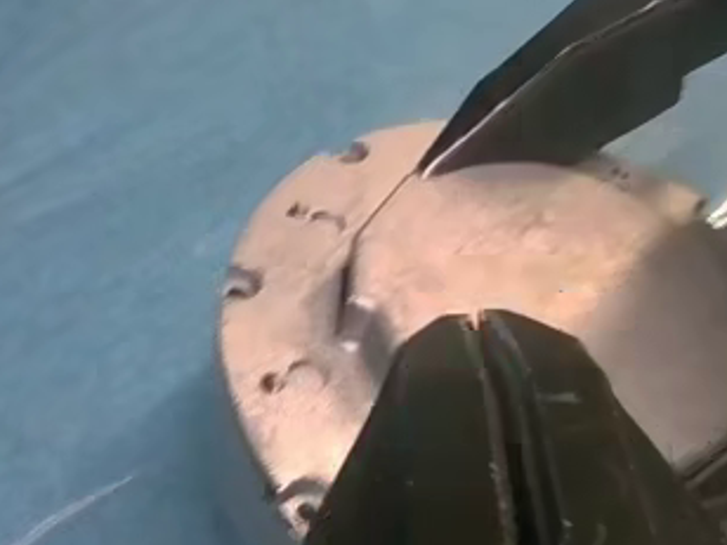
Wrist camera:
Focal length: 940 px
<question>So how far away from us is pixel (x=532, y=135) in this picture?</question>
<answer>approx. 5.7in</answer>
<question>How far away from the viewer does pixel (x=638, y=27) sit?</question>
<answer>approx. 5.5in</answer>
<question>Is pixel (x=192, y=159) farther from the camera than pixel (x=305, y=392), or is it the other way around?</question>
<answer>pixel (x=192, y=159)</answer>
<question>What's the distance to pixel (x=230, y=281) from the camera position?</question>
<answer>approx. 5.1in</answer>
